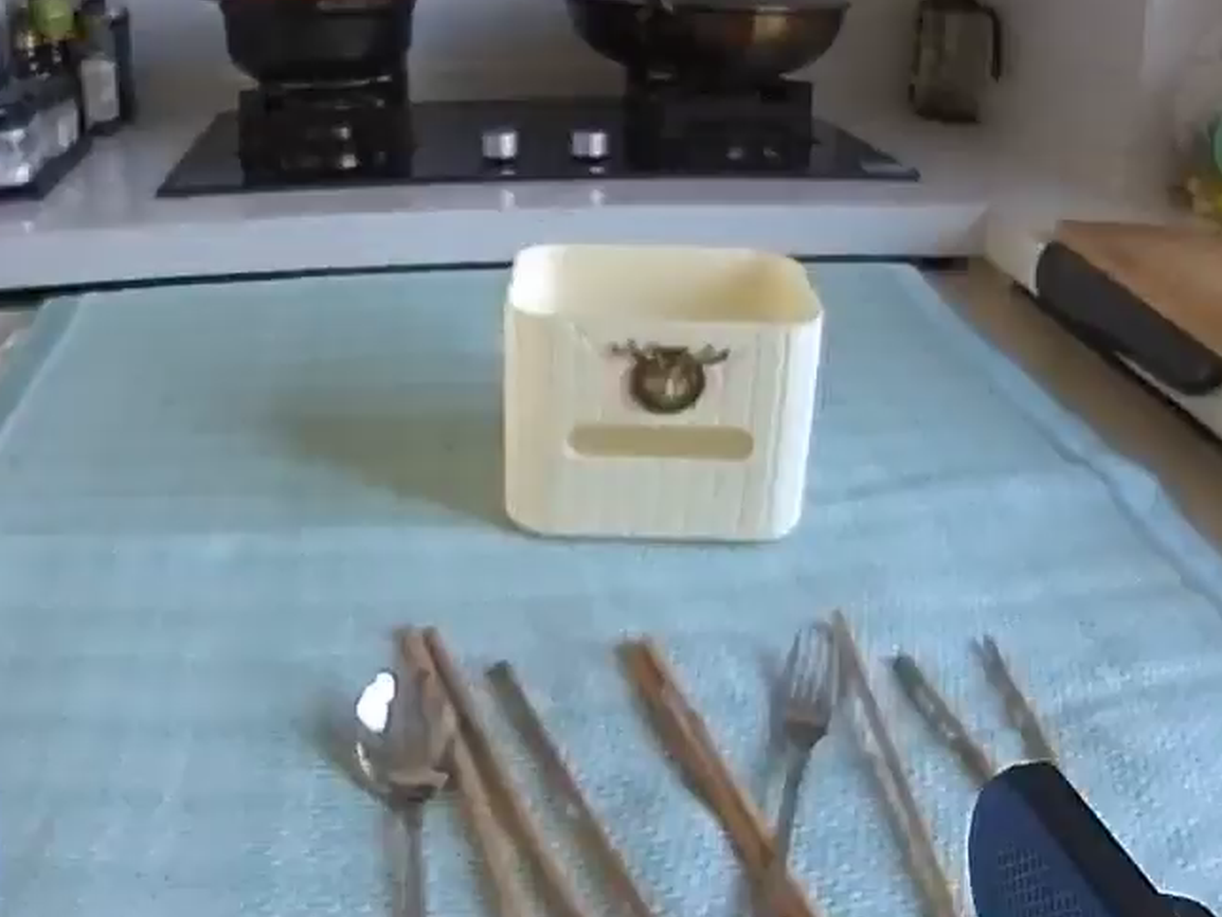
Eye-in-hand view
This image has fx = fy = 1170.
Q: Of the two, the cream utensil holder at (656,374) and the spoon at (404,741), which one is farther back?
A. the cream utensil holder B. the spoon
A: A
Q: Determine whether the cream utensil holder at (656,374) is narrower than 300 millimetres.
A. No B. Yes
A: B
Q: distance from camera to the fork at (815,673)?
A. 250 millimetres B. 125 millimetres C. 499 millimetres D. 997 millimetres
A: C
